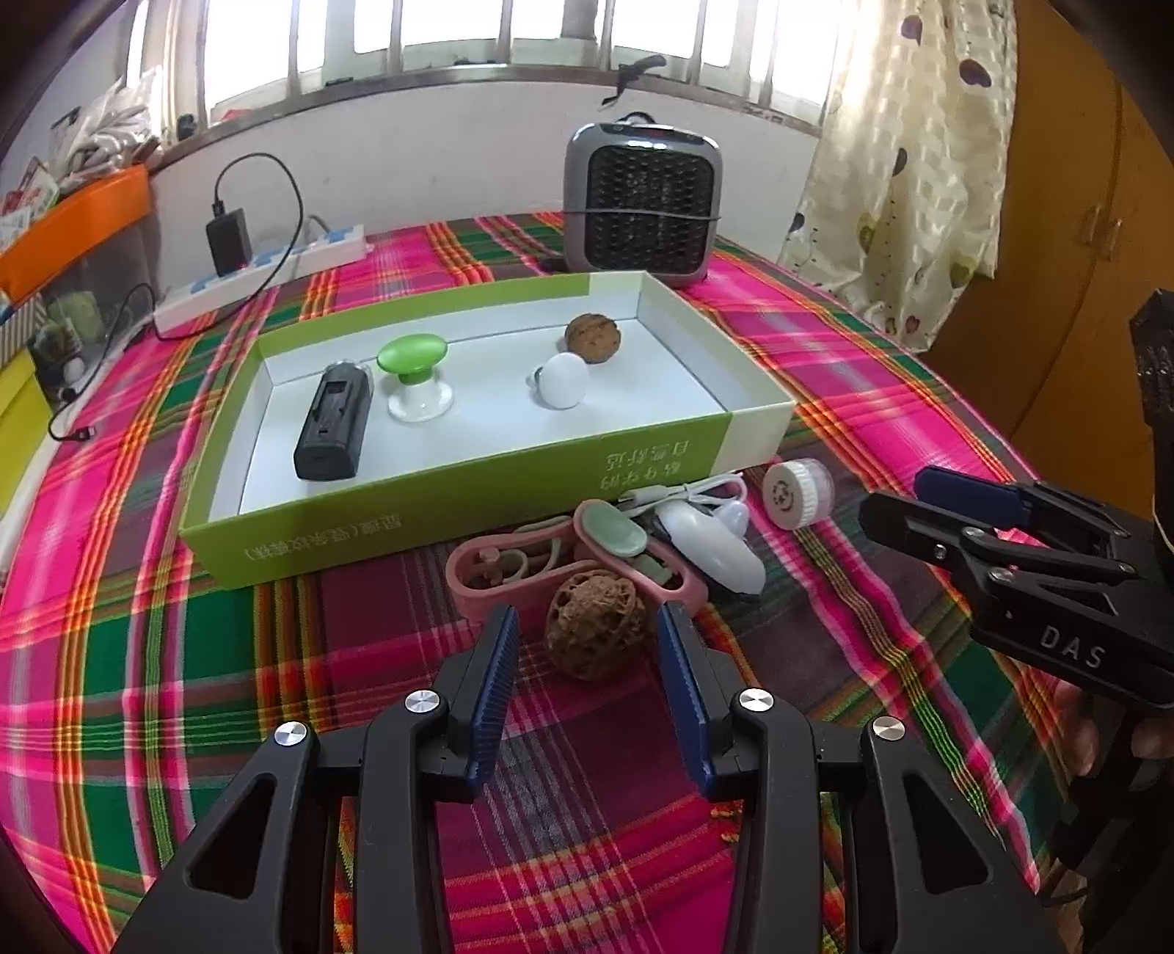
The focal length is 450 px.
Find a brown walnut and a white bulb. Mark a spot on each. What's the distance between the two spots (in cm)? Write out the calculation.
Brown walnut: at (591, 335), depth ≈ 22.4 cm
White bulb: at (561, 379), depth ≈ 19.6 cm
Offset across the image ≈ 3.4 cm
Depth offset = 22.4 - 19.6 = 2.8 cm
Straight-line distance = √(offset across the image² + depth offset²) = √(3.4² + 2.8²) = 4.4 cm
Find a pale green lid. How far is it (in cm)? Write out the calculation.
Location: (612, 525)
Edge pixels: (578, 511), (645, 549)
Apparent size = √((645 - 578)² + (549 - 511)²) = 77 px
True size ≈ 2.4 cm
Distance = focal length · true size / apparent size = 450 · 2.4 / 77 = 14.0 cm
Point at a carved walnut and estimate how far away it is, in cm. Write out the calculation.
Location: (595, 625)
Edge pixels: (552, 663), (633, 584)
Apparent size = √((633 - 552)² + (663 - 584)²) = 113 px
True size ≈ 3.1 cm
Distance = focal length · true size / apparent size = 450 · 3.1 / 113 = 12.3 cm
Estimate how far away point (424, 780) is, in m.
0.062
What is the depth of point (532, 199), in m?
0.519
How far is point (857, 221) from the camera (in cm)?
55.3
